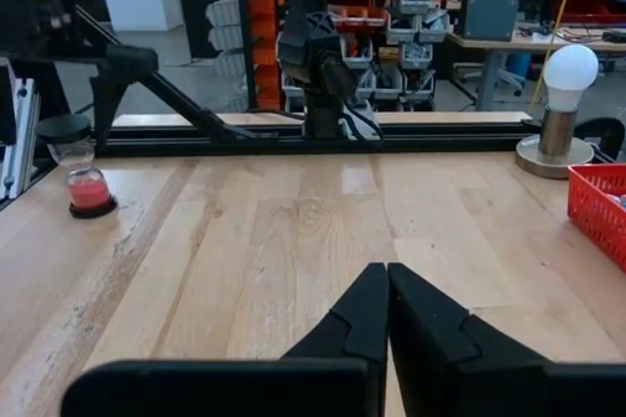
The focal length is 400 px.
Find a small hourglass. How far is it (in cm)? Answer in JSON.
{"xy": [62, 131], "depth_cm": 36.3}
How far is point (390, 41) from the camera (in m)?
2.032
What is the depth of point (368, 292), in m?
0.085
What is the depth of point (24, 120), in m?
0.474
